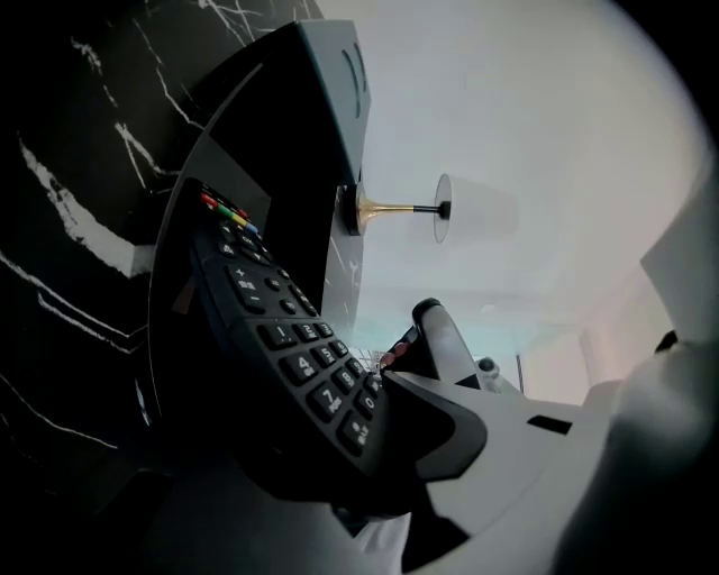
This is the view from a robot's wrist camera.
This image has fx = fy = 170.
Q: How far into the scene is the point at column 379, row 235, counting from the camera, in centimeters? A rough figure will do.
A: 69 cm
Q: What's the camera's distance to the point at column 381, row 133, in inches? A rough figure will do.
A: 15 in
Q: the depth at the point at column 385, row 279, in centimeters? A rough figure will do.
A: 92 cm
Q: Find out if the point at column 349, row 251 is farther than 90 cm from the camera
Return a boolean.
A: false
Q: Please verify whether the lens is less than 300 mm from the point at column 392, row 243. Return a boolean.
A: false
